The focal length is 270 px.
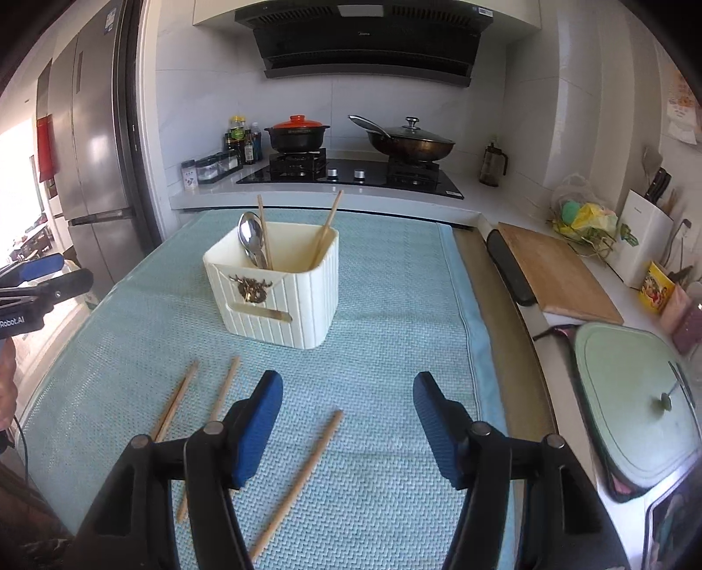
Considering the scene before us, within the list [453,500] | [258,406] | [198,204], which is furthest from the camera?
[198,204]

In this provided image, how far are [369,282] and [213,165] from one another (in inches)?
31.90

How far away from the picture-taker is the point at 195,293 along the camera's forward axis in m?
0.445

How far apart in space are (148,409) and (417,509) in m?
0.339

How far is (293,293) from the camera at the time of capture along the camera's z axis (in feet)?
0.963

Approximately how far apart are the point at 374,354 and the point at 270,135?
35.42 inches

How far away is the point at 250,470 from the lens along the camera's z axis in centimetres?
6.9

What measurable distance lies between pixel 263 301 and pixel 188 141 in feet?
3.030

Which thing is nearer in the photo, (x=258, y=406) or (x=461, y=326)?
(x=258, y=406)

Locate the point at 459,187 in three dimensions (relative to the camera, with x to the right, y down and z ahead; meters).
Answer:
(0.401, -0.411, 0.839)

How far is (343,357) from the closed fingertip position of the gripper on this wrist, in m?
0.225

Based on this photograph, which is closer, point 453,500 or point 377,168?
point 453,500

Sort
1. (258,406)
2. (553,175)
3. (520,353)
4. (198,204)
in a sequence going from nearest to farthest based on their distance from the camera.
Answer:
(258,406)
(520,353)
(553,175)
(198,204)

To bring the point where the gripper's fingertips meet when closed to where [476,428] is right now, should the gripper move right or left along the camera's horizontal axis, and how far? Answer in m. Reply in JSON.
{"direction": "right", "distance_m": 0.040}

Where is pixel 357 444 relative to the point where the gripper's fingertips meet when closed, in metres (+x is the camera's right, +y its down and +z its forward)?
(0.010, 0.114, 0.131)

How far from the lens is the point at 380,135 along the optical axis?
73.4 centimetres

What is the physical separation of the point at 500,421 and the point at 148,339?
1.739 feet

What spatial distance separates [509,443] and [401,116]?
49.89 inches

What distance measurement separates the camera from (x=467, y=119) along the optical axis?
902 mm

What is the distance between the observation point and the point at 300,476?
0.749ft

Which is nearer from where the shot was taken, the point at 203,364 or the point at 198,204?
the point at 203,364

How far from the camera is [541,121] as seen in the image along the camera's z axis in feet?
1.794

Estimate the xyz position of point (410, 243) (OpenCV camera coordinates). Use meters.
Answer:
(0.148, -0.139, 0.602)

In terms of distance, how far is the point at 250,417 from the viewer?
8.1cm

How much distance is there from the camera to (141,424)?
0.244 m

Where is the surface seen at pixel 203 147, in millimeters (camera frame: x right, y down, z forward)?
(-591, -641, 862)

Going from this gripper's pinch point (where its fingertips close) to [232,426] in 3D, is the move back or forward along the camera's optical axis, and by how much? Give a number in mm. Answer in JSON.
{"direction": "back", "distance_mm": 54}
